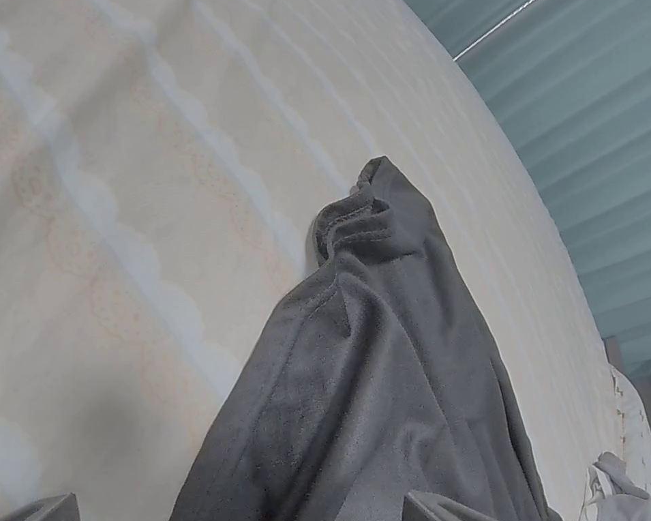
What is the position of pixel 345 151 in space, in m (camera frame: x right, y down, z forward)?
(0.016, -0.078, 0.257)

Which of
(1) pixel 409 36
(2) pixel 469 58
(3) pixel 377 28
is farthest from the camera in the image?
(2) pixel 469 58

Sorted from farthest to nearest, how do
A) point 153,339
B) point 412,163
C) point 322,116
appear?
point 412,163, point 322,116, point 153,339

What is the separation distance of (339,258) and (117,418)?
0.438 feet

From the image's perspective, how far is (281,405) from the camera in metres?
0.13

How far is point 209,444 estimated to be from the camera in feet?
0.35

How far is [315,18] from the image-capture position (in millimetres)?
363

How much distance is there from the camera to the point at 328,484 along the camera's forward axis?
130 millimetres

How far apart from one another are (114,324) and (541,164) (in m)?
1.59

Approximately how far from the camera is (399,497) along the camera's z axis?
0.509ft

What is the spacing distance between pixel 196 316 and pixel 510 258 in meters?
0.46

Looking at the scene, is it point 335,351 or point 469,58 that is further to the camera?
point 469,58

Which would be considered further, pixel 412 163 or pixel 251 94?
pixel 412 163

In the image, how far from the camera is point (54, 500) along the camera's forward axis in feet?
0.20

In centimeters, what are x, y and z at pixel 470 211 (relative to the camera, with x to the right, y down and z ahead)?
(16.7, -5.8, 41.1)

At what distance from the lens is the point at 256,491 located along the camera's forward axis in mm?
108

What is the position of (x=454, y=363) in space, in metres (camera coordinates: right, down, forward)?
(0.089, 0.066, 0.233)

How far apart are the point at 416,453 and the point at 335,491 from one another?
6.4 centimetres

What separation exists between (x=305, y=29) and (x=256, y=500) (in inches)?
15.02

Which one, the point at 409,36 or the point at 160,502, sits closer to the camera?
the point at 160,502

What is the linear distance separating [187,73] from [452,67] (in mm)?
954

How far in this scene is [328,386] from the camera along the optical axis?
150 millimetres

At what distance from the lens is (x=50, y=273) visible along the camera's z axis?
3.73 inches
